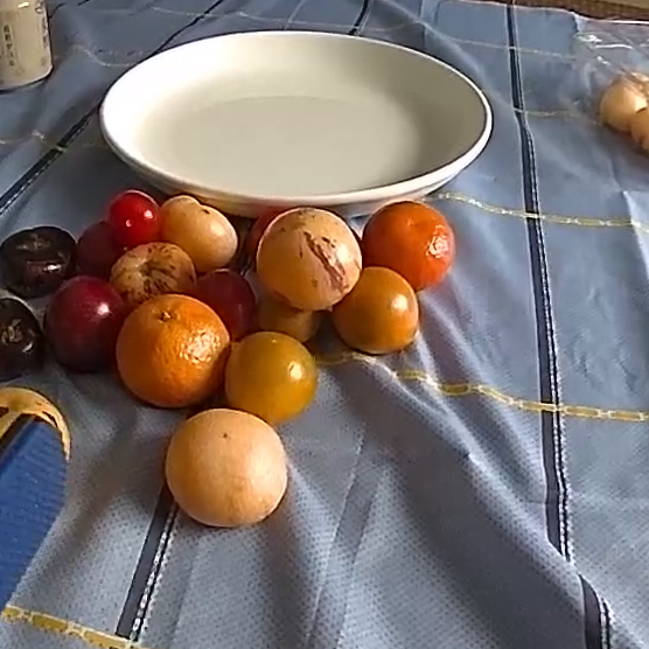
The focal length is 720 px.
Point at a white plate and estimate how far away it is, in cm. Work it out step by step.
Pixel: (249, 124)
Edges: (101, 120), (489, 124)
Span in the image = √((489 − 101)² + (124 − 120)²) = 388 px
Real span ≈ 25.1 cm
Distance = focal length × real span / span in the image = 720 × 25.1 / 388 = 46.6 cm
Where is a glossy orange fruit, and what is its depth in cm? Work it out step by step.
Pixel: (378, 319)
Edges: (354, 348), (406, 282)
Span in the image = √((406 − 354)² + (348 − 282)²) = 84 px
Real span ≈ 3.7 cm
Distance = focal length × real span / span in the image = 720 × 3.7 / 84 = 31.7 cm
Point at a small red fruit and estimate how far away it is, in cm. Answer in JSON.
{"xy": [86, 314], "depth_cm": 29.1}
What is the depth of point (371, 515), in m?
0.25
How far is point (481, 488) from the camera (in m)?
0.25
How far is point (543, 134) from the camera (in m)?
0.53
